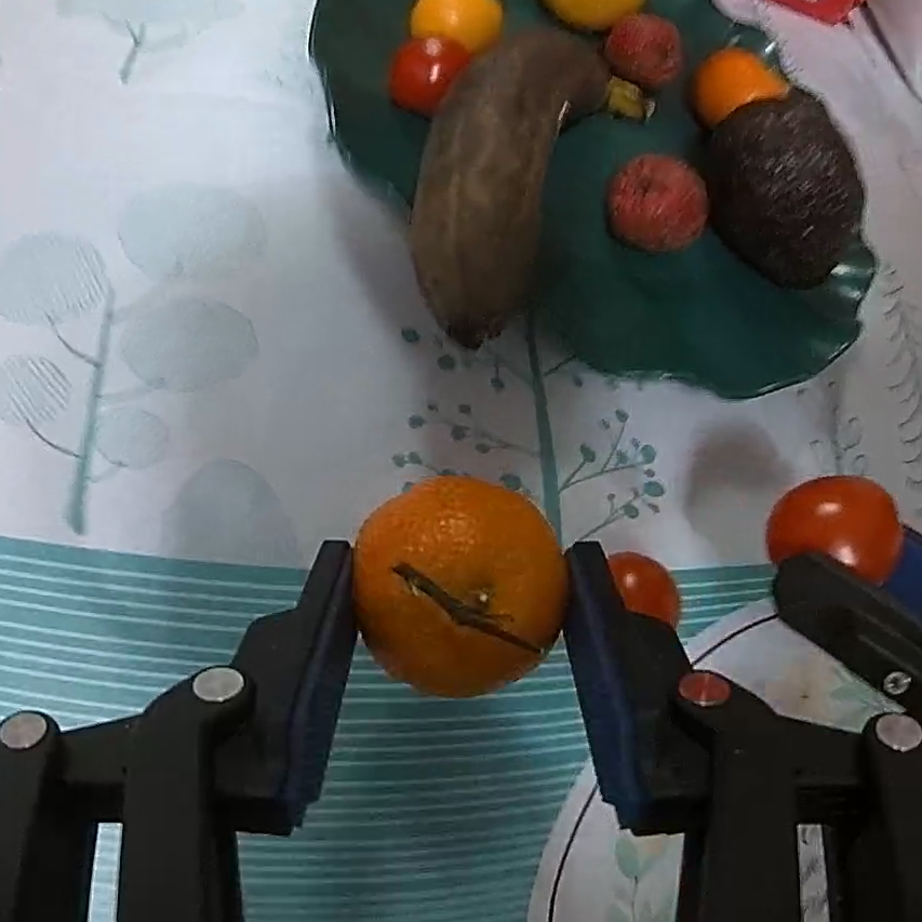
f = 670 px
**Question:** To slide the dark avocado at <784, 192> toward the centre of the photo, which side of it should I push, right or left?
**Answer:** right

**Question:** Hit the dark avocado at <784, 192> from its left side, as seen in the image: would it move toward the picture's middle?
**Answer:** no

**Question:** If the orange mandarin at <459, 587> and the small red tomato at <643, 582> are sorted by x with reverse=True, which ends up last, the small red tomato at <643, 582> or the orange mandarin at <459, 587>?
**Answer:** the orange mandarin

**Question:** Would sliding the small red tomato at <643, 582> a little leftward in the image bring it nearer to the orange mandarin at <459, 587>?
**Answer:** yes

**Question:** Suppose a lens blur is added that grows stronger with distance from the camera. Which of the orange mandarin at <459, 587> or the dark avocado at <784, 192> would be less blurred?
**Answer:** the orange mandarin

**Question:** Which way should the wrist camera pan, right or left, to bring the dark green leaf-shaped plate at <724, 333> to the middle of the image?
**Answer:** right

